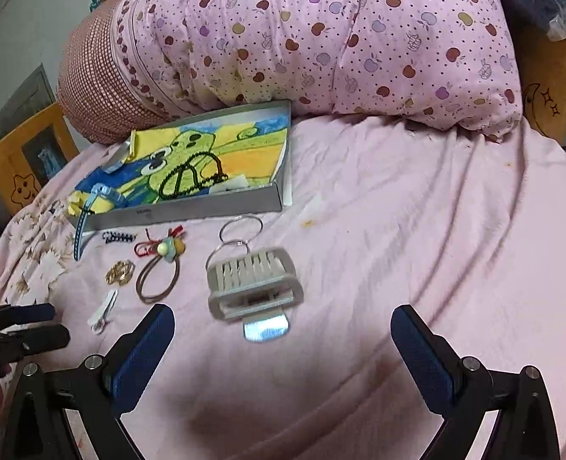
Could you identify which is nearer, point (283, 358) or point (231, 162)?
point (283, 358)

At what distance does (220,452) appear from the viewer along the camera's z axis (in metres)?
0.110

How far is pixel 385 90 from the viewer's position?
0.297 meters

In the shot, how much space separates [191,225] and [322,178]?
15.6 cm

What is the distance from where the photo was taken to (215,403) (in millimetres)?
135

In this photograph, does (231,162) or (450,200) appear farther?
(231,162)

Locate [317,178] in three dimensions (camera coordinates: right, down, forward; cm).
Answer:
(3.9, -5.8, 29.1)

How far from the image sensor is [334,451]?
0.319ft

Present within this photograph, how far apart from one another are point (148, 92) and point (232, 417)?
534mm

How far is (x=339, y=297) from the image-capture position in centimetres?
17.7

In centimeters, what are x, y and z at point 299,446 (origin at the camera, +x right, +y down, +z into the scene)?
(0.9, 11.7, 10.4)

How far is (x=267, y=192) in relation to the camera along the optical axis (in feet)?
0.823

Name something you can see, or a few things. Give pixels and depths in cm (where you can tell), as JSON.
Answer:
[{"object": "black bead necklace", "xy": [190, 178]}, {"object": "shallow silver tray", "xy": [194, 211], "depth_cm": 27.4}, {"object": "blue watch", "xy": [79, 237], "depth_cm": 27.9}, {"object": "rolled pink spotted quilt", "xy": [321, 36], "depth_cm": 27.5}]

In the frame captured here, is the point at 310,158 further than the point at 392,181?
Yes

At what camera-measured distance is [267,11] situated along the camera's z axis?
27.2cm

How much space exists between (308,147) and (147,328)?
31.6cm

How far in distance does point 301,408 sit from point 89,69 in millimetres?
666

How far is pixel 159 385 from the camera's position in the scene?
0.148 m
